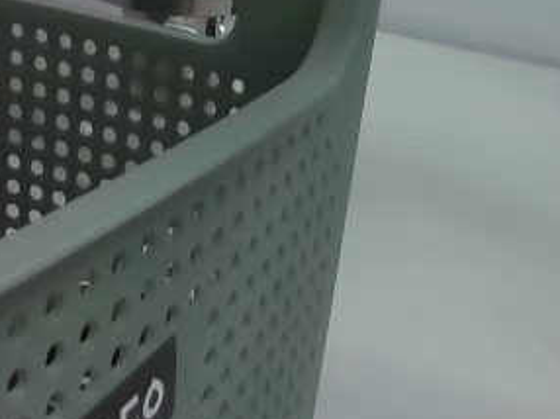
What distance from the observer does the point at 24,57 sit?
1.412ft

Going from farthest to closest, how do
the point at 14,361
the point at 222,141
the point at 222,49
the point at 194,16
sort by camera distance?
the point at 194,16 > the point at 222,49 > the point at 222,141 > the point at 14,361

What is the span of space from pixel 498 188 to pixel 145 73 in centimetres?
29.3

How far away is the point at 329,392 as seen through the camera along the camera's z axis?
0.44 metres

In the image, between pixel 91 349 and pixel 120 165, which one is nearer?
pixel 91 349

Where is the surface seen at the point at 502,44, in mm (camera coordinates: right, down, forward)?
(169, -126, 911)

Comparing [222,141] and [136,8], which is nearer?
[222,141]

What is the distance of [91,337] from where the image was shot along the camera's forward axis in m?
0.22

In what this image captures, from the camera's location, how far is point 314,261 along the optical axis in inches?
13.17

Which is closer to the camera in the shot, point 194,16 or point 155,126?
point 155,126

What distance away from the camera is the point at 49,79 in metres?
0.43

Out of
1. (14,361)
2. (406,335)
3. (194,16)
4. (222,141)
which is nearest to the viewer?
(14,361)

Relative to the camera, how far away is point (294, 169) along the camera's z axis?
0.979ft

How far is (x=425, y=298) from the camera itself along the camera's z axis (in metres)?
0.52

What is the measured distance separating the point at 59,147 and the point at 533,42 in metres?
0.55

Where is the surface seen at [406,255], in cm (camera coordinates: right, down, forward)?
(6.0, 2.2, 56.1)

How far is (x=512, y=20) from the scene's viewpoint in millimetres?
902

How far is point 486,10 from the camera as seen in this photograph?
90.7cm

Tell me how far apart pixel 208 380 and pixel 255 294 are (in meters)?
0.03

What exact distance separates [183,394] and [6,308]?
0.258 ft

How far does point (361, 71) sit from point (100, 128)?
0.420 feet

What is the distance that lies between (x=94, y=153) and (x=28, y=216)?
4.1 cm

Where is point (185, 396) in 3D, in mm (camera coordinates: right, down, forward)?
(-21, 42, 264)
